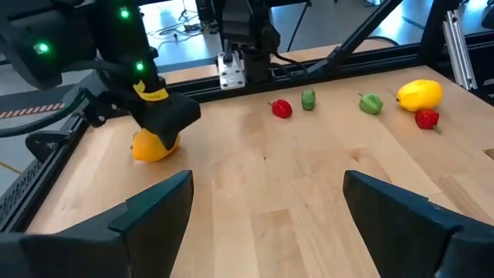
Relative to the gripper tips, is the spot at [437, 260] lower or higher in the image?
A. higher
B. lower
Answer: B. lower
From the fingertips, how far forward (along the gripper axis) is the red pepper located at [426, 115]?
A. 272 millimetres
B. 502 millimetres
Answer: A. 272 millimetres
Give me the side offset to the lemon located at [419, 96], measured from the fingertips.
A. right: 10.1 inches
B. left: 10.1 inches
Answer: A. right: 10.1 inches
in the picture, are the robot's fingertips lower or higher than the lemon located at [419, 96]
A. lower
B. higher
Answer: A. lower
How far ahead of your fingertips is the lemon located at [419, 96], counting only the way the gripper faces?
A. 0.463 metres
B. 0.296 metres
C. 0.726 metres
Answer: B. 0.296 metres
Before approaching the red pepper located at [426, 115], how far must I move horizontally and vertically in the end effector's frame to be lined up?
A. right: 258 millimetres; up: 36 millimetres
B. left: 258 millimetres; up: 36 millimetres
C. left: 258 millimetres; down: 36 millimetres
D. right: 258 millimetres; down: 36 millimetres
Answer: D. right: 258 millimetres; down: 36 millimetres
